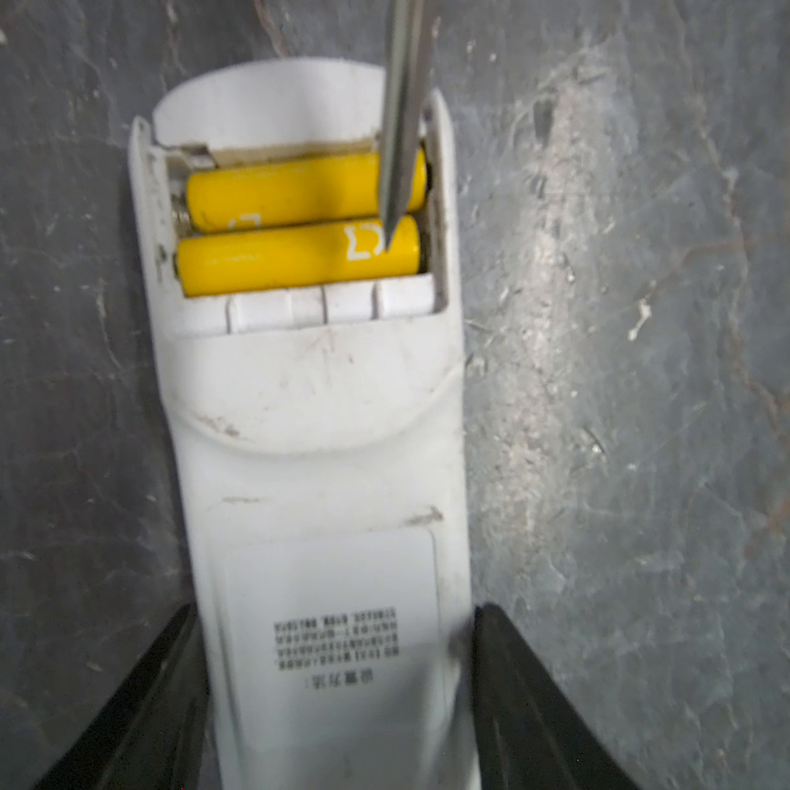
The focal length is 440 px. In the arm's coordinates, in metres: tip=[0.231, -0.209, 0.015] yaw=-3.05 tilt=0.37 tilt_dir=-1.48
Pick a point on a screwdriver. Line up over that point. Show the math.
Screwdriver: at (399, 130)
Going straight down, the gripper lands at: (335, 637)
Error right in the picture ≈ 0.009 m
Error up in the picture ≈ 0.085 m
Picture right, in the arm's axes = (cos(yaw), sin(yaw)) = (cos(-3.05), sin(-3.05)) = (-0.996, -0.091)
Picture up, in the arm's axes = (-sin(yaw), cos(yaw)) = (0.091, -0.996)
Move = error right * picture right + error up * picture up = 0.009 * (-0.996, -0.091) + 0.085 * (0.091, -0.996) = (-0.001, -0.085) m
New position = tip + move = (0.231, -0.209) + (-0.001, -0.085) = (0.230, -0.294) m
Distance to move = sqrt((-0.001)^2 + (-0.085)^2) = 0.085 m
Lined up to begin with (within 0.02 m)? 0.085 >= 0.02, so no
